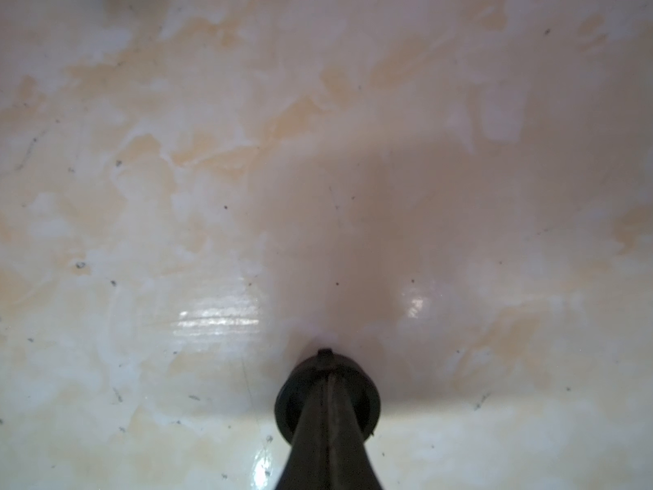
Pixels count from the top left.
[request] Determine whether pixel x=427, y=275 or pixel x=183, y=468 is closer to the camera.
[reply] pixel x=427, y=275
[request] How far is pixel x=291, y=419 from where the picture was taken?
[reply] 3.9 inches
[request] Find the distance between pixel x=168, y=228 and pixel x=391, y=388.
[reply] 3.8 inches
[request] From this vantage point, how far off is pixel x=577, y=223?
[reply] 3.5 inches
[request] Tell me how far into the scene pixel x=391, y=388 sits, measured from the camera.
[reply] 4.1 inches
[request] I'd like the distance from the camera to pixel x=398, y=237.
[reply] 3.6 inches
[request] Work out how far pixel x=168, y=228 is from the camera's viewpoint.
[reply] 3.7 inches
